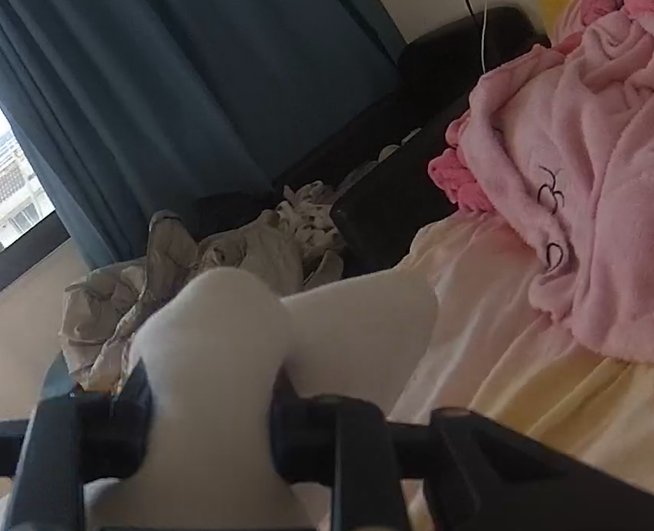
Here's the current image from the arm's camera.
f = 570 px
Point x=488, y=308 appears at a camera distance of 55.7 cm.
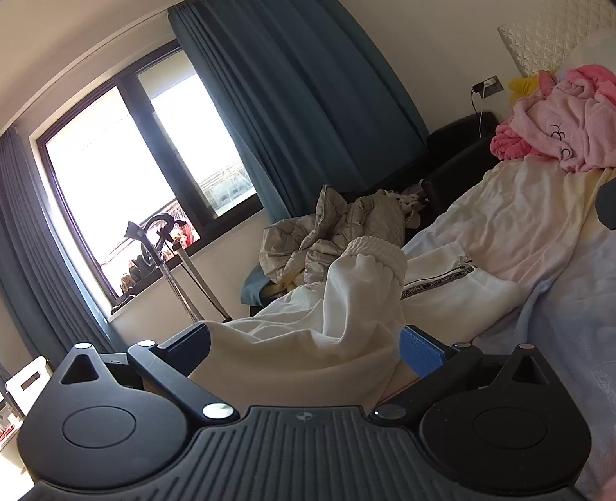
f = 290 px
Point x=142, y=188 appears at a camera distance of 162.1 cm.
